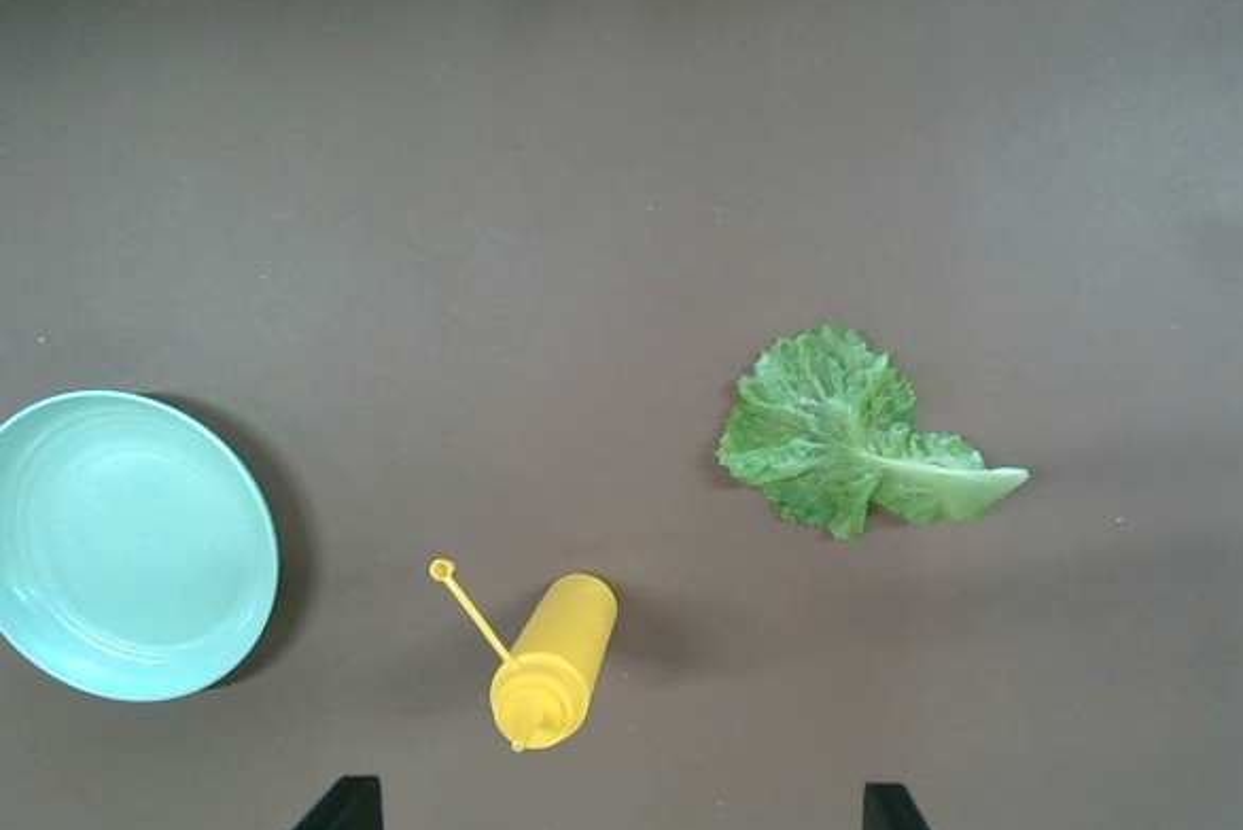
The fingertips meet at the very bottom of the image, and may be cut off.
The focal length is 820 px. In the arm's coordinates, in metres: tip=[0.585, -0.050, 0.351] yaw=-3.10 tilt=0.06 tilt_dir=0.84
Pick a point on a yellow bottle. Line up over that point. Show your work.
Yellow bottle: at (556, 659)
Going straight down, the gripper lands at: (685, 506)
Offset right in the image ≈ -0.058 m
Offset up in the image ≈ -0.052 m
Image right, in the arm's axes = (cos(yaw), sin(yaw)) = (cos(-3.10), sin(-3.10)) = (-0.999, -0.042)
Image up, in the arm's axes = (-sin(yaw), cos(yaw)) = (0.042, -0.999)
Move = offset right × image right + offset up × image up = -0.058 × (-0.999, -0.042) + (-0.052) × (0.042, -0.999) = (0.056, 0.054) m
Goal = tip + move = (0.585, -0.050) + (0.056, 0.054) = (0.641, 0.004) m
Length of the move = √(0.056² + 0.054²) = 0.078 m
Lined up before moving (within 0.02 m)? 0.078 ≥ 0.02, so no
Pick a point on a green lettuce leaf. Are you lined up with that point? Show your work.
Green lettuce leaf: at (849, 431)
Going straight down, the gripper lands at: (685, 506)
Offset right in the image ≈ 0.098 m
Offset up in the image ≈ 0.047 m
Image right, in the arm's axes = (cos(yaw), sin(yaw)) = (cos(-3.10), sin(-3.10)) = (-0.999, -0.042)
Image up, in the arm's axes = (-sin(yaw), cos(yaw)) = (0.042, -0.999)
Move = offset right × image right + offset up × image up = 0.098 × (-0.999, -0.042) + 0.047 × (0.042, -0.999) = (-0.096, -0.051) m
Goal = tip + move = (0.585, -0.050) + (-0.096, -0.051) = (0.489, -0.101) m
Length of the move = √((-0.096)² + (-0.051)²) = 0.109 m
Lined up (within 0.02 m)? 0.109 ≥ 0.02, so no
